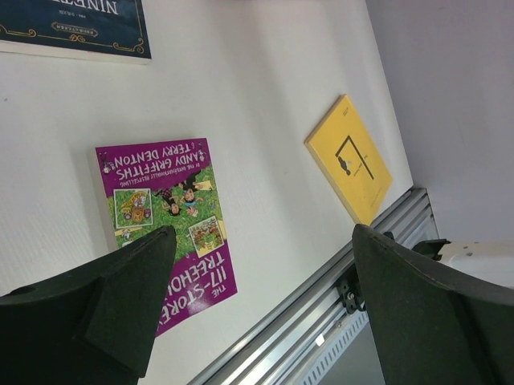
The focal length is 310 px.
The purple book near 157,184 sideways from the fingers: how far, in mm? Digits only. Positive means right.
-113

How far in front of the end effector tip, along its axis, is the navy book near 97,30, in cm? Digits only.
24.4

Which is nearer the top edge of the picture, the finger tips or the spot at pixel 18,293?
the finger tips

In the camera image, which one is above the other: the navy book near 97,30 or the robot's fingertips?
the navy book near 97,30

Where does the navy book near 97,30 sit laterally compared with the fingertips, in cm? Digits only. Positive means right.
-16.8

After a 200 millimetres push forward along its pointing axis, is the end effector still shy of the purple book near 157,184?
no

